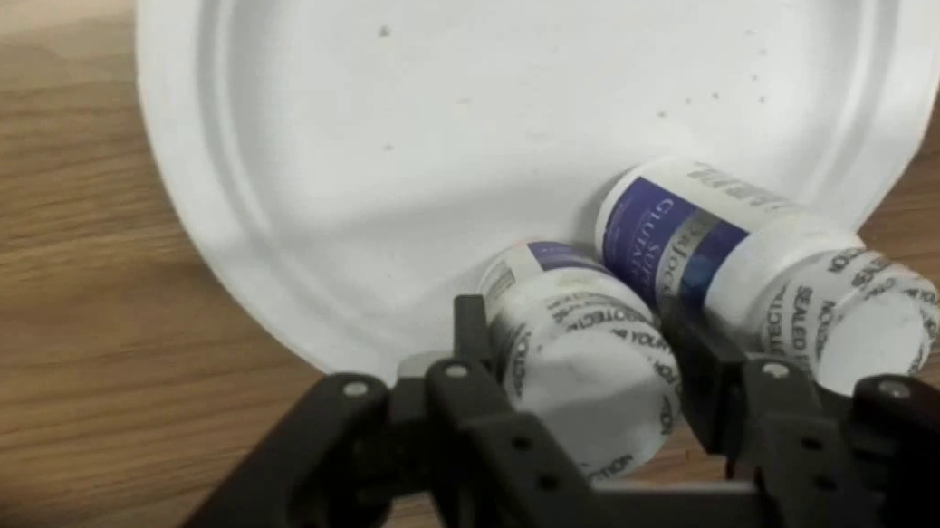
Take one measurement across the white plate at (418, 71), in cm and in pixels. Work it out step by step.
True size ~ 23.4 cm
Opposite edges: (153, 147), (916, 147)
Size in pixels = 916 - 153 = 763 px
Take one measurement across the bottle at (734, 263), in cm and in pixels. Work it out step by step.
True size ~ 9.6 cm
Opposite edges: (601, 205), (931, 348)
Size in pixels = sqrt((931 - 601)**2 + (348 - 205)**2) = 360 px
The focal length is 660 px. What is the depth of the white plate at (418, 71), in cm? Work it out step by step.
Distance = focal length * true size / size in pixels = 660 * 23.4 / 763 = 20.2 cm
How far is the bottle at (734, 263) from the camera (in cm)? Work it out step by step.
Distance = focal length * true size / size in pixels = 660 * 9.6 / 360 = 17.6 cm
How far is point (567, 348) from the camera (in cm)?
14.2
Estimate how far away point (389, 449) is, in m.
0.115
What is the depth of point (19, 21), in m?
0.197
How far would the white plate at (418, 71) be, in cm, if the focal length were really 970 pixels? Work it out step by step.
Distance = focal length * true size / size in pixels = 970 * 23.4 / 763 = 29.7 cm
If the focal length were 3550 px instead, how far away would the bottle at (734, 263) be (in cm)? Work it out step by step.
Distance = focal length * true size / size in pixels = 3550 * 9.6 / 360 = 94.7 cm
